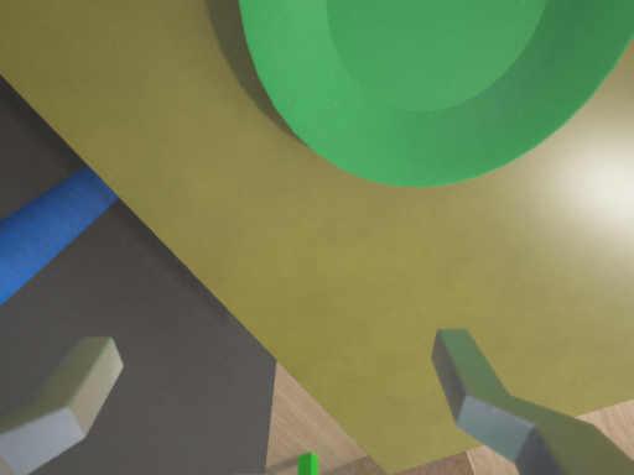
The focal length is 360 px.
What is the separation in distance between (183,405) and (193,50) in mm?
514

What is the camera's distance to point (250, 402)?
0.708 metres

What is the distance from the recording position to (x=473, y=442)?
485 millimetres

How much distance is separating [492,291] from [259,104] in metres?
0.274

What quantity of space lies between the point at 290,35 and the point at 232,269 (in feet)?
0.656

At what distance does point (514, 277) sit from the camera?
34.5 cm

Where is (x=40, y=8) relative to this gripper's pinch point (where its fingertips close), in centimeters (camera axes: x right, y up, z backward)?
(-16.5, 17.9, -12.6)

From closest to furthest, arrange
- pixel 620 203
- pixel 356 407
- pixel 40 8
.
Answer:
pixel 40 8 → pixel 620 203 → pixel 356 407

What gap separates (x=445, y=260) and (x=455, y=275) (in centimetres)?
2.1

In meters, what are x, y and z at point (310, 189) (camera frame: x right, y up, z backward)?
(-0.006, 0.039, -0.297)

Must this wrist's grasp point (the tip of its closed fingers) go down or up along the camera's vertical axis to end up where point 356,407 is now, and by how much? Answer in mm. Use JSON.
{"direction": "down", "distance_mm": 176}

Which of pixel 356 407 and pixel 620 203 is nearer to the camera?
pixel 620 203

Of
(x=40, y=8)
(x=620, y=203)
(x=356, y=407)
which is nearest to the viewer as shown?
(x=40, y=8)

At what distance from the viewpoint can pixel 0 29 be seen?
237 millimetres

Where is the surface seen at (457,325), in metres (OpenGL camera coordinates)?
(0.146, -0.092, -0.377)

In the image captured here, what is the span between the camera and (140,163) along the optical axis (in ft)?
0.933

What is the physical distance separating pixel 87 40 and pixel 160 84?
50mm

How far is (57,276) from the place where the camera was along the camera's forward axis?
47.6cm

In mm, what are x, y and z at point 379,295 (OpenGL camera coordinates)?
(61, -56, -355)

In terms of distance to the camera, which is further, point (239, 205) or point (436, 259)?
point (436, 259)

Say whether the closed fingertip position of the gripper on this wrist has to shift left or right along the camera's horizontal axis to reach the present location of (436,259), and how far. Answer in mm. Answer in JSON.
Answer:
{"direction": "right", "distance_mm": 121}

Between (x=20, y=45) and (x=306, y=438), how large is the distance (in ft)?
5.594

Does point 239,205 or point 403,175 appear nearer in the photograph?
point 403,175

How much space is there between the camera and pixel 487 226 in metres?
0.317

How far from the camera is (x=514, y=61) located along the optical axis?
9.70 inches

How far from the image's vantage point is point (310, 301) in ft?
1.173

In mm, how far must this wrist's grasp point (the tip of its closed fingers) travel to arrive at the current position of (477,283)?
294
